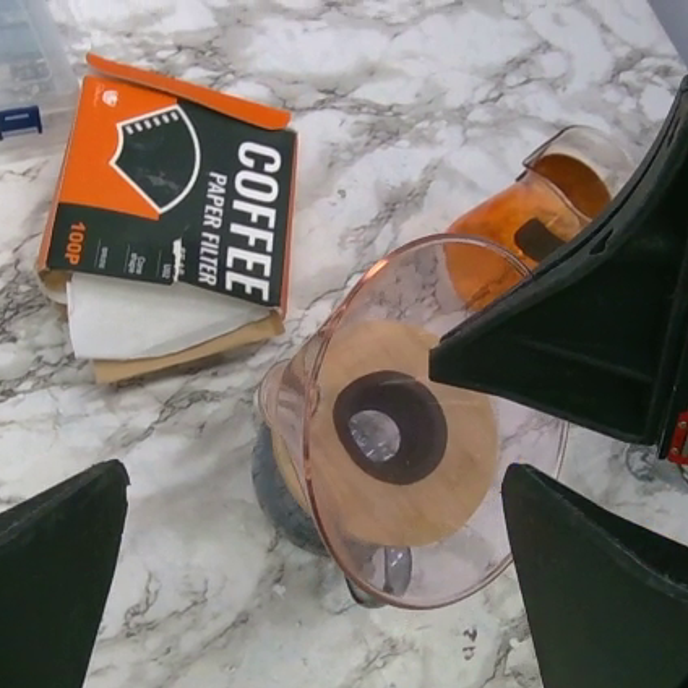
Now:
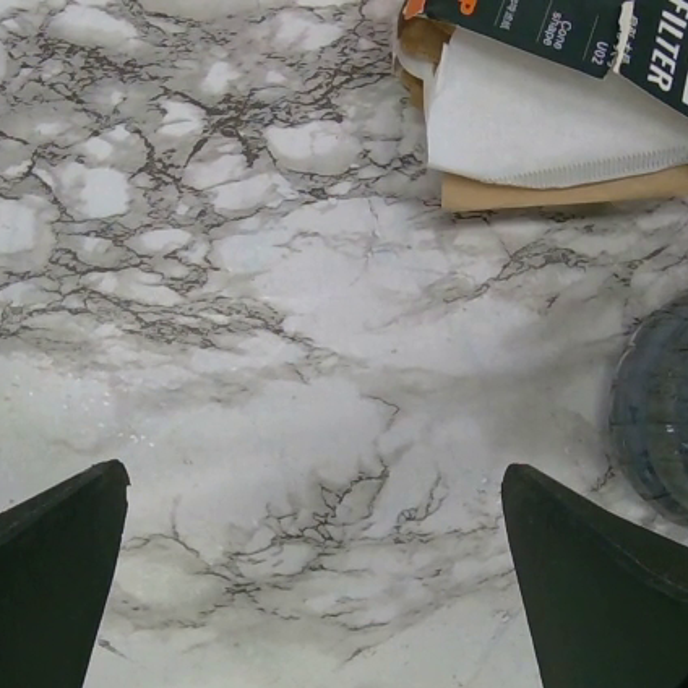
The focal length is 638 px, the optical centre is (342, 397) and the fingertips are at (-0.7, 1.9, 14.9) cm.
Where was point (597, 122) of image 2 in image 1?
[184, 309]
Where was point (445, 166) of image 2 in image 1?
[90, 355]
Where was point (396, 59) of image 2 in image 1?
[45, 294]
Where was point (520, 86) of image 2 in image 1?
[127, 297]
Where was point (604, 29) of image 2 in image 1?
[166, 257]
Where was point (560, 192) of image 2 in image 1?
[177, 355]
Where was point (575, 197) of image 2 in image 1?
[189, 356]
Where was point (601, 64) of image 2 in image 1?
[168, 277]
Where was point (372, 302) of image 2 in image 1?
[67, 459]
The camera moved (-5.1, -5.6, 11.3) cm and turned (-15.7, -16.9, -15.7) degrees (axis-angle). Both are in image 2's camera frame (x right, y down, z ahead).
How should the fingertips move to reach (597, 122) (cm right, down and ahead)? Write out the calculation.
In image 1: (184, 309)
Lens distortion: small
With the camera's turn undone = (184, 309) rotated by (15.7, 16.9, 15.7) degrees = (426, 107)
Shift in x = 426 − 597 = -171 px
Pixels from centre = 426 − 342 = 84 px
Depth = (focal length × move right − pixels from centre × move ahead) / shift = (638 × (-5.1) − 84 × 11.3) / (-171) = (-3253.8 − 949.2) / (-171) = -4203 / (-171) = 24.6 cm
Right of the camera = (x − centre x) × depth / focal length = (597 − 342) × 24.6 / 638 = 9.8 cm
Down from the camera = (y − centre y) × depth / focal length = (122 − 397) × 24.6 / 638 = -10.6 cm
From the fingertips = (right, down, depth) − fingertips = (9.8, -10.6, 24.6) − (-0.7, 1.9, 14.9) = (10.5, -12.5, 9.7) cm
Would the fingertips close on that exact spot? no
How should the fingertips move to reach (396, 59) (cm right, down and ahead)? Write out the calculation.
In image 1: (45, 294)
Lens distortion: small
With the camera's turn undone = (45, 294) rotated by (15.7, 16.9, 15.7) degrees = (295, 64)
Shift in x = 295 − 396 = -101 px
Pixels from centre = 295 − 342 = -47 px
Depth = (focal length × move right − pixels from centre × move ahead) / shift = (638 × (-5.1) − (-47) × 11.3) / (-101) = (-3253.8 − (-531.1)) / (-101) = -2722.7 / (-101) = 27.0 cm
Right of the camera ≈ 2.3 cm
Down from the camera ≈ -14.5 cm
From the fingertips = (right, down, depth) − fingertips = (2.3, -14.5, 27.0) − (-0.7, 1.9, 14.9) = (3.0, -16.4, 12.1) cm
Would the fingertips close on that exact spot? no
